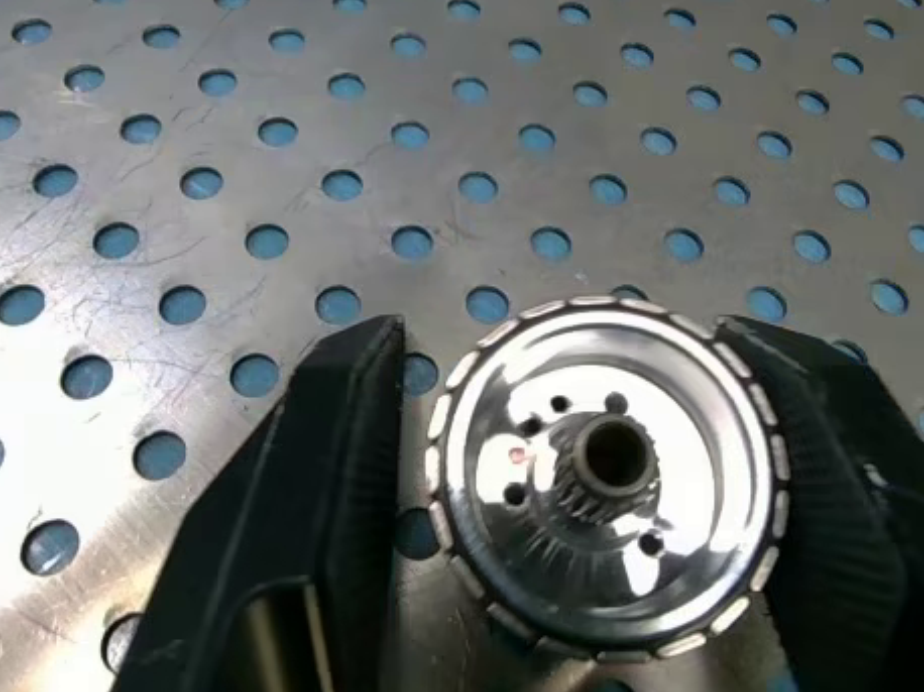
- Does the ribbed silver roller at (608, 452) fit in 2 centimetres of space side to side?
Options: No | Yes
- No
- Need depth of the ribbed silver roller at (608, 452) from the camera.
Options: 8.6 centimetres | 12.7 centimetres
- 8.6 centimetres
